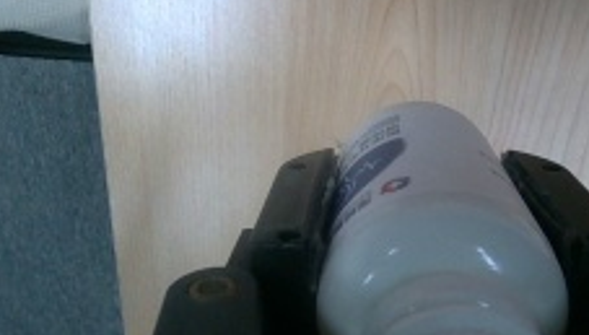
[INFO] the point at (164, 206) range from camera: 10.5 inches.
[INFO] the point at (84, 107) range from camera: 33.1 inches.
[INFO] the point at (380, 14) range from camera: 8.9 inches.
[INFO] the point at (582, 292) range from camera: 2.8 inches.
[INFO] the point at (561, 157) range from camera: 9.6 inches.
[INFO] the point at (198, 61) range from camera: 9.4 inches.
